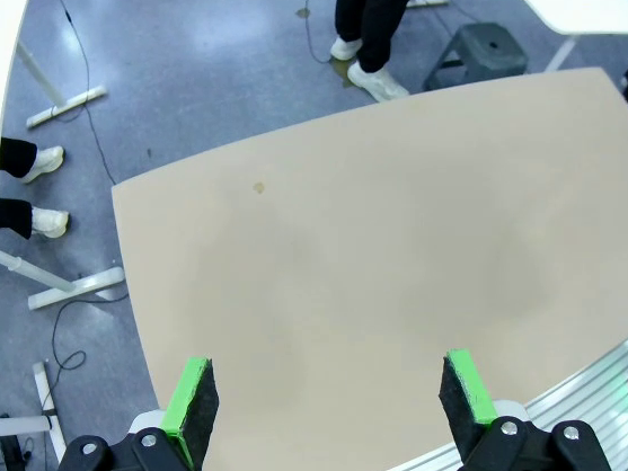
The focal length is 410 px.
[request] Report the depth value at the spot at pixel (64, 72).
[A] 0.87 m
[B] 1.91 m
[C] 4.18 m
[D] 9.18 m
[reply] B
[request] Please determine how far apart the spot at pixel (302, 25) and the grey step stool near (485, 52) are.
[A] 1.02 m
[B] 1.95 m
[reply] A
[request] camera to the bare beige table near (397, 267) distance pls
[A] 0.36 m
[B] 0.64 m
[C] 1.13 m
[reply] B
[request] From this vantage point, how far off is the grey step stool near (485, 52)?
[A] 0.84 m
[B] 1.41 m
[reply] B
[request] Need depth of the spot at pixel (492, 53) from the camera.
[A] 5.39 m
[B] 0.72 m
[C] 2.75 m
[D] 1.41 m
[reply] D
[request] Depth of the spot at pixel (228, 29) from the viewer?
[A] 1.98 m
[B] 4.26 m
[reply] A
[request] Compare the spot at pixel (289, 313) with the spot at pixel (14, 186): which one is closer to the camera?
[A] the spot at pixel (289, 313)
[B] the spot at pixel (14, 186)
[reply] A
